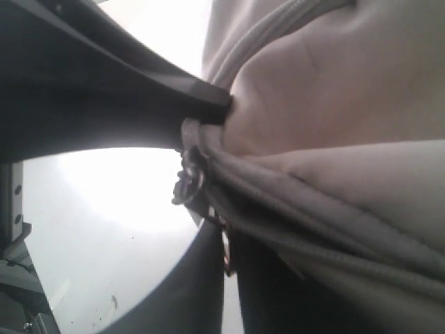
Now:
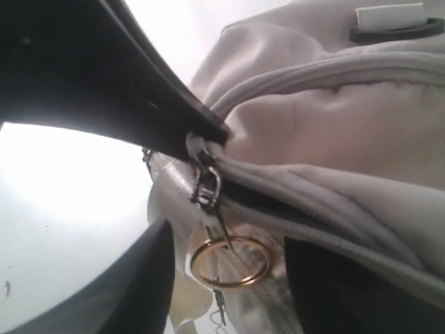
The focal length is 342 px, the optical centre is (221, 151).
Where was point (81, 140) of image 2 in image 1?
[142, 153]
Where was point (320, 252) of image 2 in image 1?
on the gripper
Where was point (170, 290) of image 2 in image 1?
on the gripper
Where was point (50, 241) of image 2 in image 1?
[140, 252]
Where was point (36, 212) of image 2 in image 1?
[123, 229]
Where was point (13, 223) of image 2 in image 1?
[107, 245]
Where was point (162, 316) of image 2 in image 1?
on the gripper
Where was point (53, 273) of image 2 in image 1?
[150, 280]
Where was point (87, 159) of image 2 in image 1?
[151, 169]
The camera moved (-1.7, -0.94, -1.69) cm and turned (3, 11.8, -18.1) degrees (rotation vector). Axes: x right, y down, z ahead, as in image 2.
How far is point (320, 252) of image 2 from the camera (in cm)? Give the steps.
Match in image 1: it moves with the camera, so can't triangulate
Estimated depth ~ 8.8 cm
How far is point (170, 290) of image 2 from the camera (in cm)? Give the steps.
Match in image 1: it moves with the camera, so can't triangulate
Estimated depth ~ 9.9 cm
